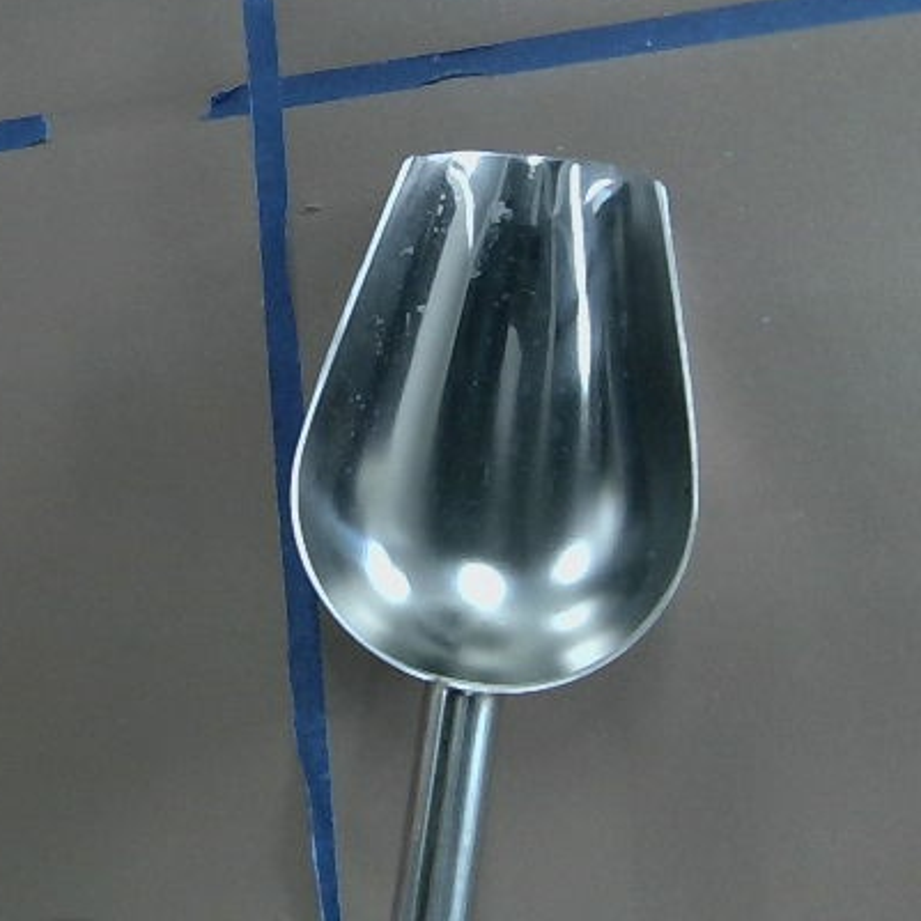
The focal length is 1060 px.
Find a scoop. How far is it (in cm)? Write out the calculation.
Pixel: (494, 471)
Edges: (297, 536), (690, 536)
Apparent size = 690 - 297 = 393 px
Real size ≈ 9.7 cm
Depth = focal length · real size / apparent size = 1060 · 9.7 / 393 = 26.2 cm
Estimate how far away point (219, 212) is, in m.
0.326
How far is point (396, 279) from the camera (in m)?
0.286
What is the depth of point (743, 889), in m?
0.279
